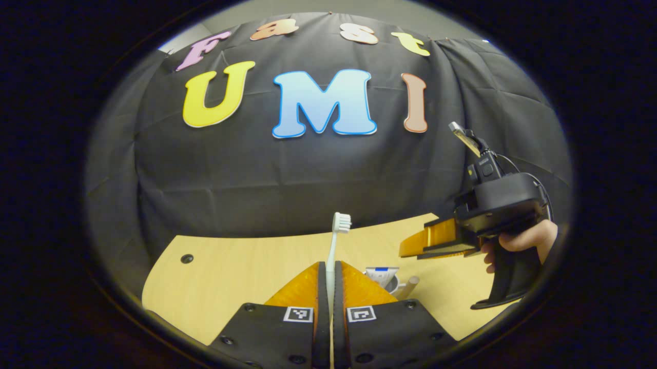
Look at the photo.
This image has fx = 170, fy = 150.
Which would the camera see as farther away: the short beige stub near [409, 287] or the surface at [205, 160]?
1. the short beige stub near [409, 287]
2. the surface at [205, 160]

2

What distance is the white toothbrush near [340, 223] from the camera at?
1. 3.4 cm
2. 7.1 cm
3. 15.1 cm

3

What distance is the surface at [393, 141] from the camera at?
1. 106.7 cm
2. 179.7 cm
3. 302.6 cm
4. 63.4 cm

4

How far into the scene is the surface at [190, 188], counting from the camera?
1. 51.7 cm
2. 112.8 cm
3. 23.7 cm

1

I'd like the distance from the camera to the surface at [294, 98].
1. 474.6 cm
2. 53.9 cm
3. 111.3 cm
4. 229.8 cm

2

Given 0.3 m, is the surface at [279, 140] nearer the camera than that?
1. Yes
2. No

2

